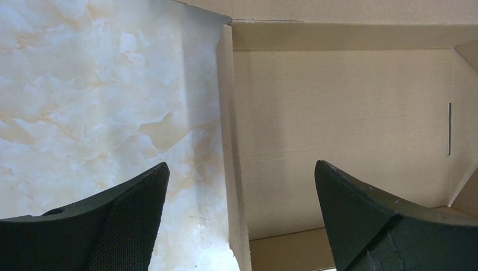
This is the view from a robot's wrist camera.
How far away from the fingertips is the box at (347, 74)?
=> about 0.163 m
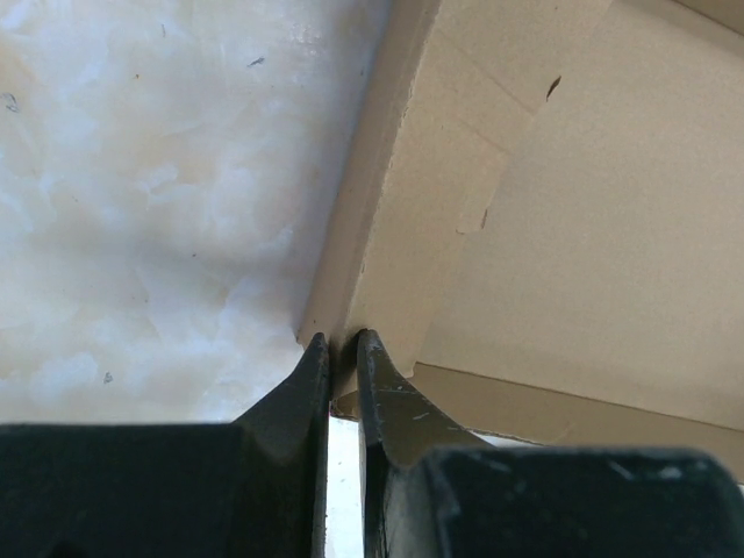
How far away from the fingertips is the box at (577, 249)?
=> about 0.128 m
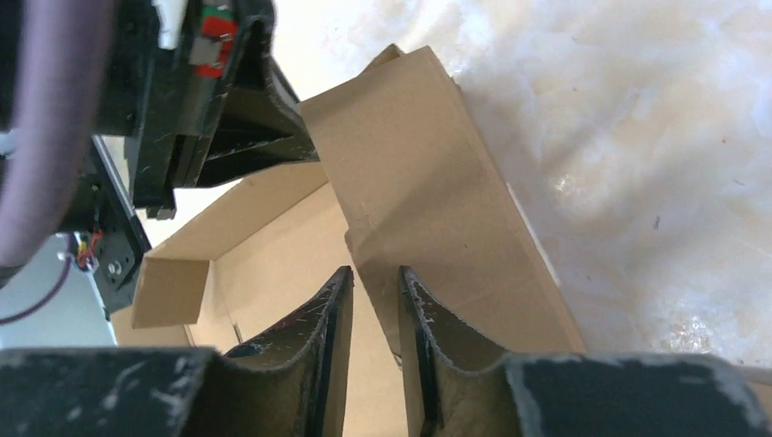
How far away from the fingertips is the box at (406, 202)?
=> about 0.032 m
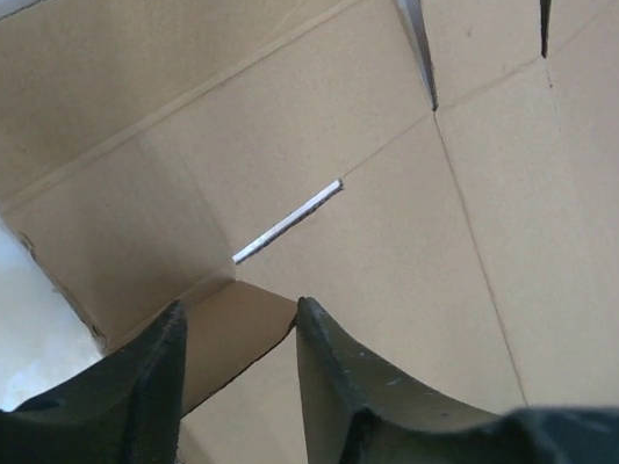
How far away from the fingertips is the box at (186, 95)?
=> about 0.079 m
